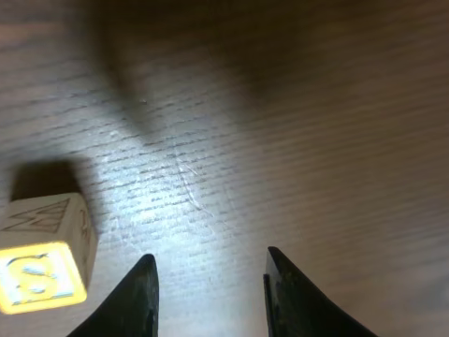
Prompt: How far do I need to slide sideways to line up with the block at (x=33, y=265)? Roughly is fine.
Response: Just about 6 centimetres left.

